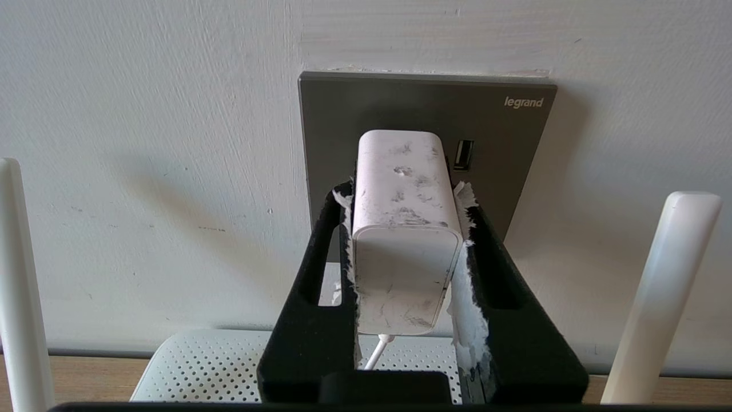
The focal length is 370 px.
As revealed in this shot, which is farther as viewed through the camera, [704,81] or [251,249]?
[251,249]

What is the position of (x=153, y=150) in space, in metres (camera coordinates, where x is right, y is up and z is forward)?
(-0.092, 0.026, 0.160)

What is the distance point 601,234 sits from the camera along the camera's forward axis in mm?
183

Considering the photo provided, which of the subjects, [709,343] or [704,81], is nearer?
[704,81]

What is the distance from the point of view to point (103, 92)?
0.146m

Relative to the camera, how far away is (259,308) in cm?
22.1

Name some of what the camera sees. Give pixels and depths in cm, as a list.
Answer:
- adapter (403, 229): 9.7 cm
- router (200, 367): 21.4 cm
- wall socket (503, 149): 14.8 cm

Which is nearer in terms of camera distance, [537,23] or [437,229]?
[437,229]

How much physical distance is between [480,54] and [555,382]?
11.2 cm

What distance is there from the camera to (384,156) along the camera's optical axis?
0.121 metres

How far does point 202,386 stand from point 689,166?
26.3 cm

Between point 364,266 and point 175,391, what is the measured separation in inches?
6.50

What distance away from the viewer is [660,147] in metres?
0.155

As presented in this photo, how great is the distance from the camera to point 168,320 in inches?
9.06

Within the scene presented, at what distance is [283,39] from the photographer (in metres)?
0.133

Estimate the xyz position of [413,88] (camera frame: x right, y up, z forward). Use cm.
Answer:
(1.7, 4.4, 13.5)

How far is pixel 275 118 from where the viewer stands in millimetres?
151

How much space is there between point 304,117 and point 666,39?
133 mm
